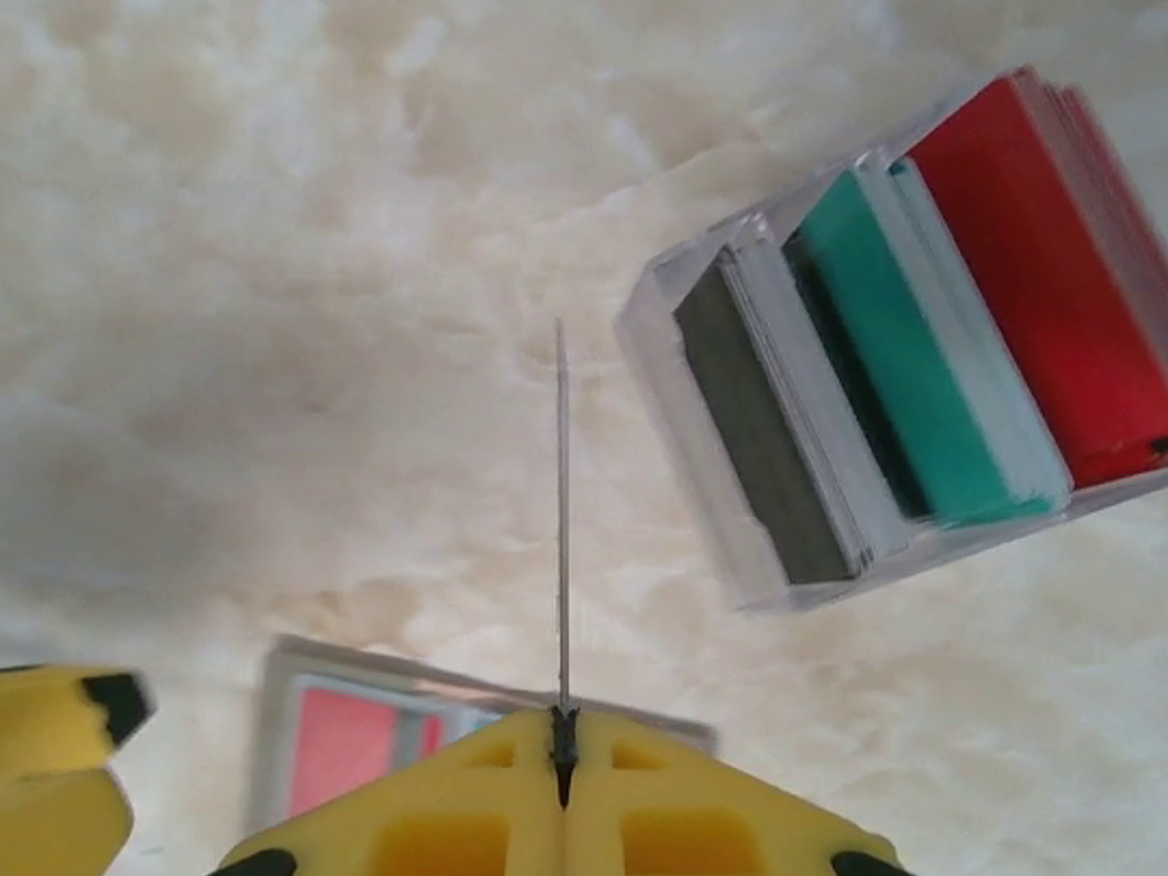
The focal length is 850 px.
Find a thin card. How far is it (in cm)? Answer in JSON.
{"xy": [561, 518], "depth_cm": 28.2}
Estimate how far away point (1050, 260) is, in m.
0.19
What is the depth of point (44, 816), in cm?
15.5
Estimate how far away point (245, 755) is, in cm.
30.9
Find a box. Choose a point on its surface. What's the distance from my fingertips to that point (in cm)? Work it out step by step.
Where the fingertips would meet: at (568, 761), depth ≈ 9.3 cm
Box: at (736, 539), depth ≈ 26.9 cm
Forward = object depth - fingertip depth = 26.9 - 9.3 = 17.6 cm
Right of the fingertips ≈ 5.4 cm
Down from the fingertips ≈ -0.4 cm
Distance = √(forward² + right² + down²) = √(17.6² + 5.4² + (-0.4)²) = 18.4 cm
